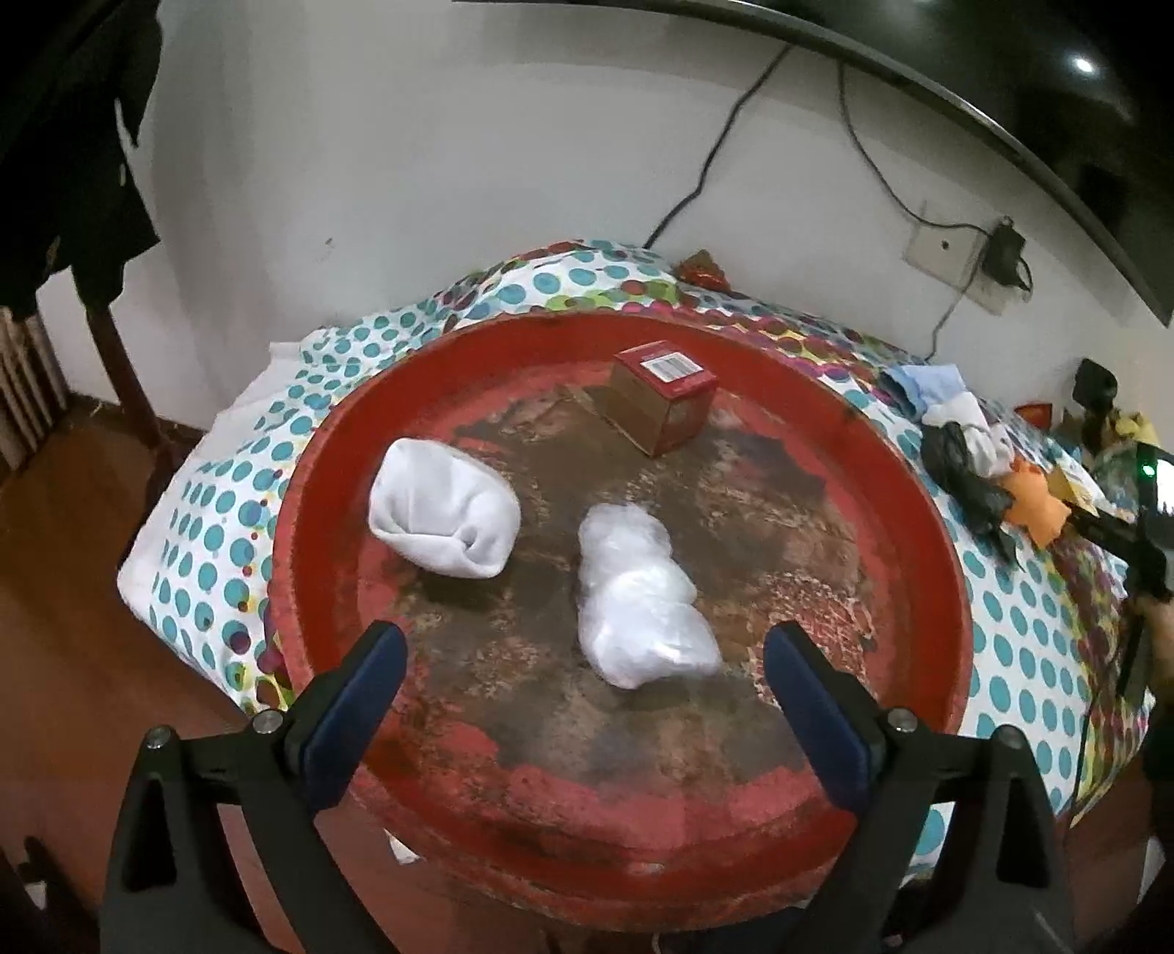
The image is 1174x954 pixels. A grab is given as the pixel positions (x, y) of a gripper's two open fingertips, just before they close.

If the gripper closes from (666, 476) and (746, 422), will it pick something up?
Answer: No

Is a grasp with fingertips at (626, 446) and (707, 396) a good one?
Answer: Yes

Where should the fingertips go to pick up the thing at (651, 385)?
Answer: [[605, 373], [713, 447]]

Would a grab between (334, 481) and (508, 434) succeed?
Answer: No

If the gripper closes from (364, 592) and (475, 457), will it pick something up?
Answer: Yes

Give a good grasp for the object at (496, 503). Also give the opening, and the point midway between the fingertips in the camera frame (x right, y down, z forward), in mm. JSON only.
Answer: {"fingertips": [[354, 544], [541, 511]], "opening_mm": 80, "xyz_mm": [-56, 12, 177]}

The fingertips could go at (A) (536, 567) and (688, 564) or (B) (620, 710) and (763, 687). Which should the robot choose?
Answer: A

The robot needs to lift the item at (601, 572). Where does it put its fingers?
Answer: [[534, 569], [724, 636]]

